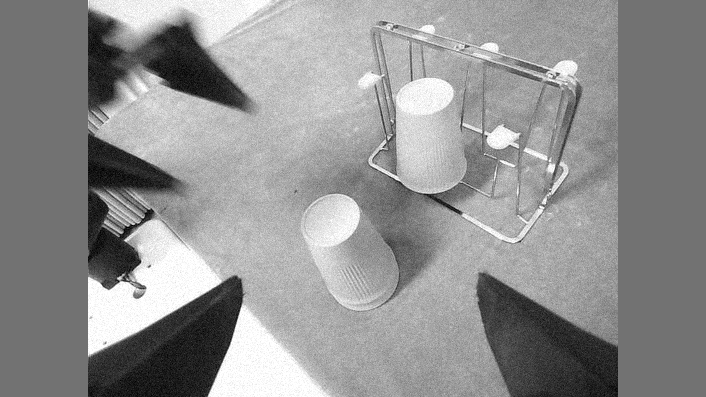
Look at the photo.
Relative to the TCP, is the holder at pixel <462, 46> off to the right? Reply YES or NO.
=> YES
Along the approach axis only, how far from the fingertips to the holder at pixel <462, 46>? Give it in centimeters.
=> 27.9
